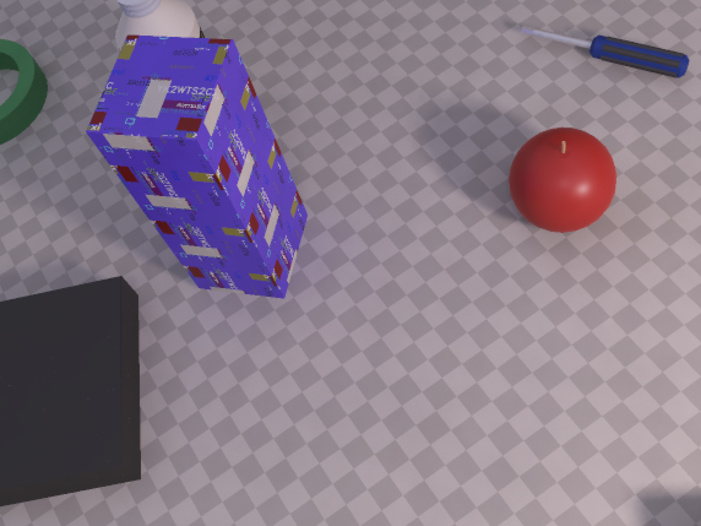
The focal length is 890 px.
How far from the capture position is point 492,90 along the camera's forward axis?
0.699 metres

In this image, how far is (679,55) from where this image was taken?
2.162ft

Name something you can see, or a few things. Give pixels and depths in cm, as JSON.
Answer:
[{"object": "screwdriver", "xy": [624, 53], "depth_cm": 67.2}, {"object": "box", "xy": [201, 161], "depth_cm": 49.6}]

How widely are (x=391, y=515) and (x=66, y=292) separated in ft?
0.919

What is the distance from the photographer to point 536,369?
58.1 cm

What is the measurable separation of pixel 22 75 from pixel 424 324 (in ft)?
1.379

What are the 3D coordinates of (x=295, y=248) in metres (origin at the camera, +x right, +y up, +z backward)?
(-0.040, 0.011, -0.654)

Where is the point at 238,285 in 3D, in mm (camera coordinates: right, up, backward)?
(-80, -16, -637)

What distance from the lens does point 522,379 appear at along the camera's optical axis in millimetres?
580

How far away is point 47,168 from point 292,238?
24.1 centimetres

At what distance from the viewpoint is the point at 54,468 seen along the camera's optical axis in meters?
0.574

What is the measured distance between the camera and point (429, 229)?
0.647 meters

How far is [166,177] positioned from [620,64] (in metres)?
0.372

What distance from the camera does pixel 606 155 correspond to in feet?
1.923

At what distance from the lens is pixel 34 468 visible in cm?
57.7
